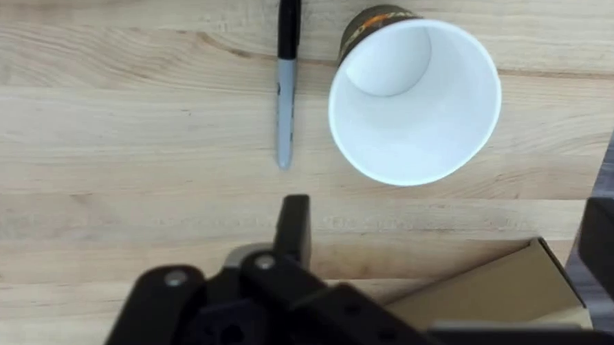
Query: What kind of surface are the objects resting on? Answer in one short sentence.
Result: They are resting on a light-coloured wooden surface with visible grain.
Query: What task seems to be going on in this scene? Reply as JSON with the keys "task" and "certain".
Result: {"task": "tabletop object manipulation with a gripper", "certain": false}
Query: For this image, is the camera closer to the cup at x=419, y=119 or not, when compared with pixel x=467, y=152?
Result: no
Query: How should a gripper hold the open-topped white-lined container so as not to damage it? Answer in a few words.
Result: Gently, without crushing its sides.
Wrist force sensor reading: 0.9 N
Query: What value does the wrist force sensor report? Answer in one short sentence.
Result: The wrist force sensor reports 0.9 N.
